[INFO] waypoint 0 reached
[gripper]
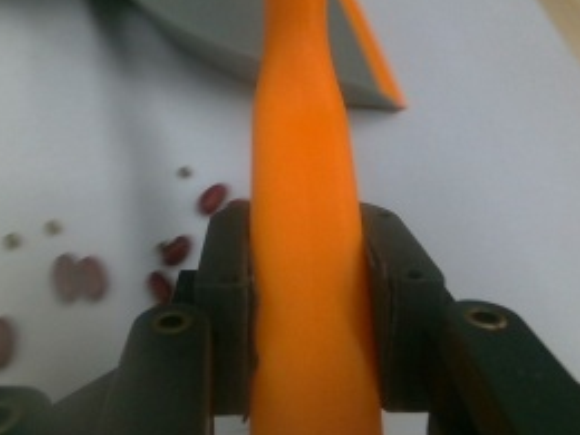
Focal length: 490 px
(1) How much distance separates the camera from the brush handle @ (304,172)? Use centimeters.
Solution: 8.5cm
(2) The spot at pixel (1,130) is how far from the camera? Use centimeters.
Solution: 19.1cm
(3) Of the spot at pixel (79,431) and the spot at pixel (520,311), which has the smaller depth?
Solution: The spot at pixel (79,431)
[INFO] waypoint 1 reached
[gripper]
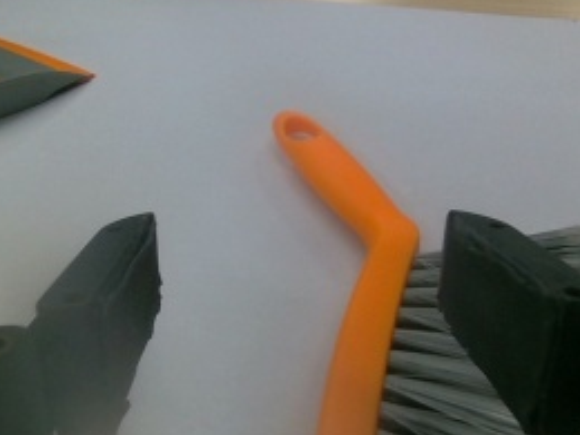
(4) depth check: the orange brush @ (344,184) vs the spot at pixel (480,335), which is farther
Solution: The orange brush @ (344,184)
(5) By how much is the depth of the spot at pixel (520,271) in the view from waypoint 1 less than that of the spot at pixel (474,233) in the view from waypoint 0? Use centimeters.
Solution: 15.5cm
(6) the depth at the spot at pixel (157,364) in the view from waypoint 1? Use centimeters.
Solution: 16.6cm
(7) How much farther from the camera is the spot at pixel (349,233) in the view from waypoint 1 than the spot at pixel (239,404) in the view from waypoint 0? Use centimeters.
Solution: 12.6cm
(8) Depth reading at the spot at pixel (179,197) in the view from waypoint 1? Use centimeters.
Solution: 23.3cm
